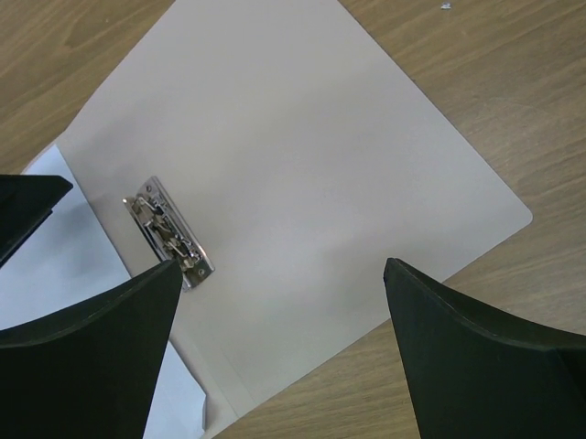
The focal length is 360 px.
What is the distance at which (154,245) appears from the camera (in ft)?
1.00

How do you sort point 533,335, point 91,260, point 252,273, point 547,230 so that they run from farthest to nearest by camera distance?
point 91,260, point 252,273, point 547,230, point 533,335

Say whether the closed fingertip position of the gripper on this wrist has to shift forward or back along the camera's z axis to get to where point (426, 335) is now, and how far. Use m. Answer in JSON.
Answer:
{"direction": "back", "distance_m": 0.045}

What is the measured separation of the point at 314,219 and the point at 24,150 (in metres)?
0.31

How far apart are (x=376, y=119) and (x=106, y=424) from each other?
0.22 meters

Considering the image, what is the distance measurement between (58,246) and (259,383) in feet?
0.77

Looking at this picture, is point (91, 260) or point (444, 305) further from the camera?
point (91, 260)

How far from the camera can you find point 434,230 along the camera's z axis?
0.23 m

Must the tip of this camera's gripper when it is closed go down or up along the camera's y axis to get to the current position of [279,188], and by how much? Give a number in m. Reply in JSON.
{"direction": "up", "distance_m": 0.044}

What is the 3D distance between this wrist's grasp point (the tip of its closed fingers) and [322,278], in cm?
11.5

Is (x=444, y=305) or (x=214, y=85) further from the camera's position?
(x=214, y=85)

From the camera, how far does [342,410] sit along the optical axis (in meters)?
0.25

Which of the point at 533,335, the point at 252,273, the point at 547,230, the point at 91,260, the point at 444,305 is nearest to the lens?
the point at 533,335

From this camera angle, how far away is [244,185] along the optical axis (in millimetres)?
279

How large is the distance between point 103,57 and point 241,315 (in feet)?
0.87

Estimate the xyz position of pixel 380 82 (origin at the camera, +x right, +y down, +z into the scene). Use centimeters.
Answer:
(5.8, -9.6, 24.6)

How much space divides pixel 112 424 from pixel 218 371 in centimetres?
20.2

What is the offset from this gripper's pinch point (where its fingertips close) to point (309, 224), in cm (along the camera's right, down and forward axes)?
(1.7, -1.7, 11.3)

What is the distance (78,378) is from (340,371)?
0.673ft

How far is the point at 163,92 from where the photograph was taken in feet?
1.00

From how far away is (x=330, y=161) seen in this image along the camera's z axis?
257 millimetres

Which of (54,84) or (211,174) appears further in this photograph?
(54,84)

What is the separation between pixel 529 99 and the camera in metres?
0.22

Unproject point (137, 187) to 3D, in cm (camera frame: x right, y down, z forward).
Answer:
(-13.8, -3.0, 31.2)

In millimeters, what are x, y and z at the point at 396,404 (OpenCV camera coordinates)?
(68, 125, 242)

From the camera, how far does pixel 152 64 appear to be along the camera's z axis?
308 mm

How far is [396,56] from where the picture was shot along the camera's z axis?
244 mm
